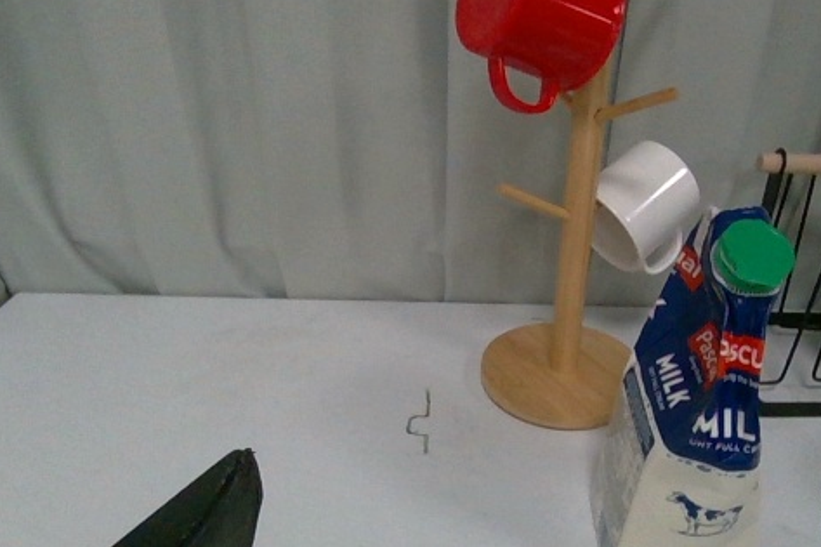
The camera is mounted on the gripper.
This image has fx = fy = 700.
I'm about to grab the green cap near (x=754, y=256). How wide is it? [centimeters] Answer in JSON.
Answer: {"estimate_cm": 3.0}
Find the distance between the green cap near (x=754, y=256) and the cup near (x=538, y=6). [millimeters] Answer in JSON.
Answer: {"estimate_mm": 169}
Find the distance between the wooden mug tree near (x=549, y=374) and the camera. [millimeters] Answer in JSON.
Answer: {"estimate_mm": 524}
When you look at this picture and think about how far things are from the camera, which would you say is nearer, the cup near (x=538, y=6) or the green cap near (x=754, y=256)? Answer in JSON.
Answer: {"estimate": "green cap"}
